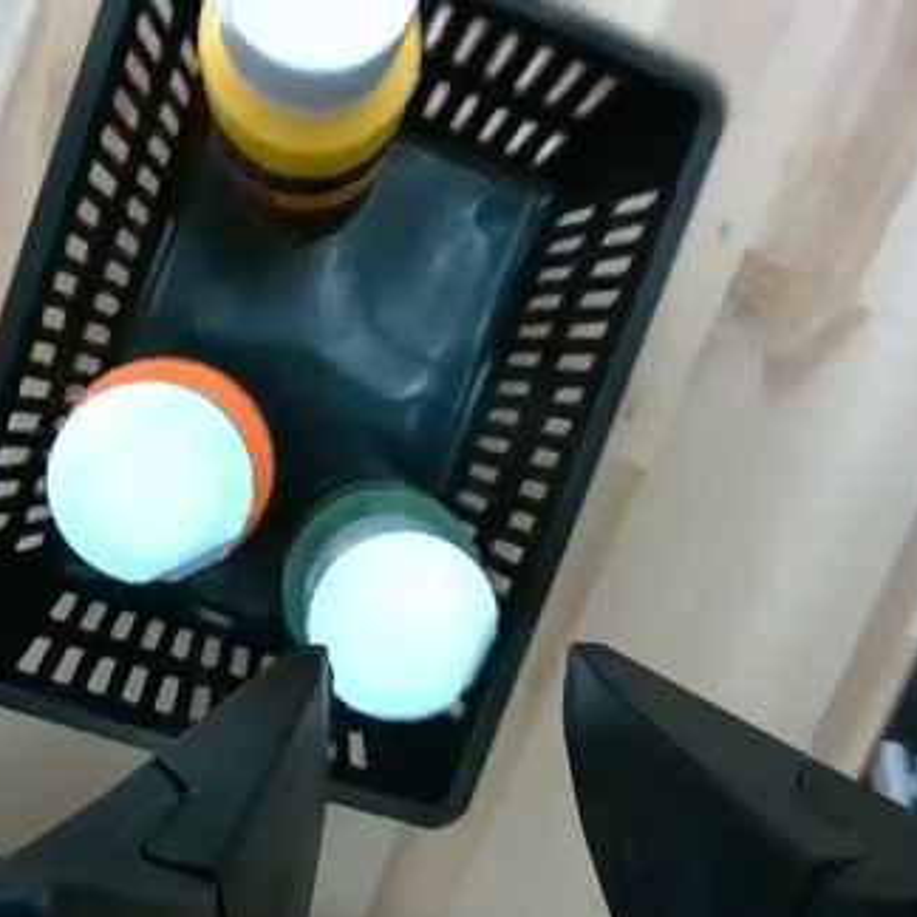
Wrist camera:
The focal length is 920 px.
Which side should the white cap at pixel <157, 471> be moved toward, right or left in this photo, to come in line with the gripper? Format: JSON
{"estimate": "right"}
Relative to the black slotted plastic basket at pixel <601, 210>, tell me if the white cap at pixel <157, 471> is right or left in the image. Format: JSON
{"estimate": "left"}
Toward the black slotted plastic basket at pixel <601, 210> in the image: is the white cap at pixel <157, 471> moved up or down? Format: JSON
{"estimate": "up"}
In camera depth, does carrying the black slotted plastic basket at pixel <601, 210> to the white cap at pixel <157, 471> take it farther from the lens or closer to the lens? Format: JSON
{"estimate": "closer"}
